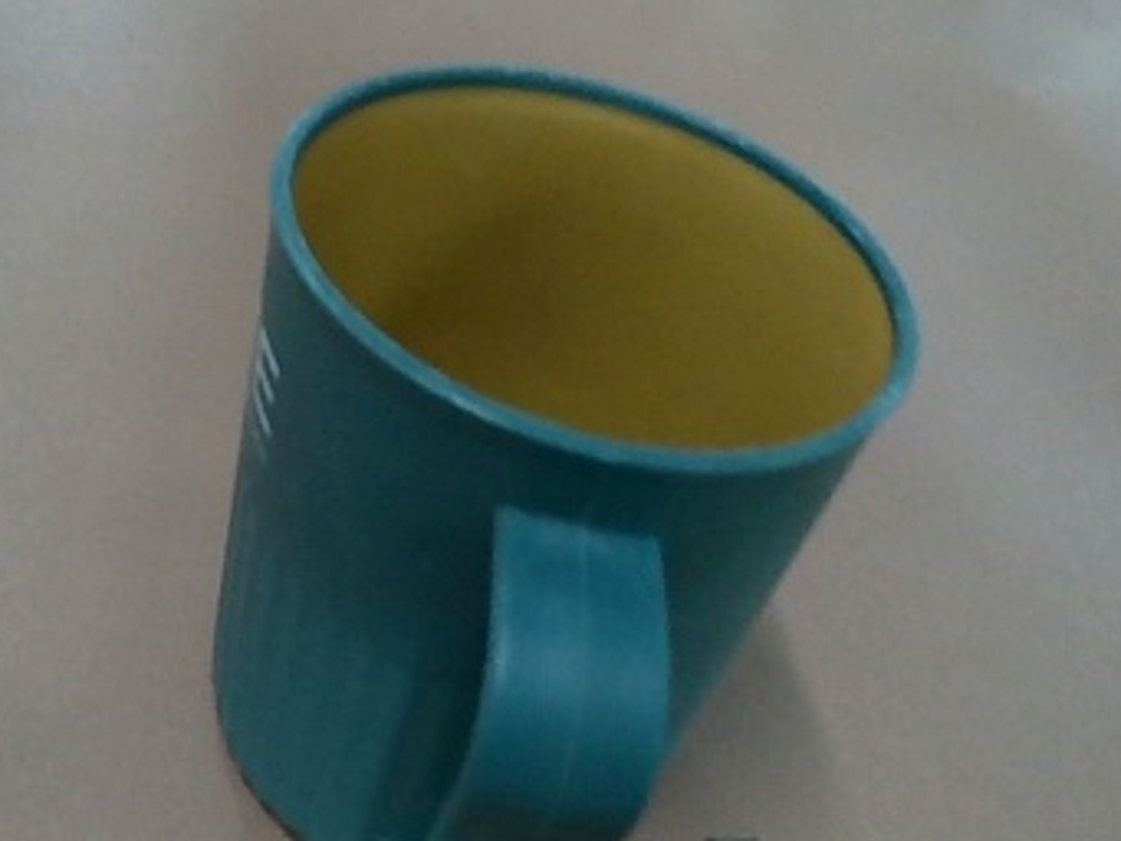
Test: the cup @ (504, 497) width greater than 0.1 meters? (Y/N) N
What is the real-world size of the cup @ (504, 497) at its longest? Roughly 0.118 meters.
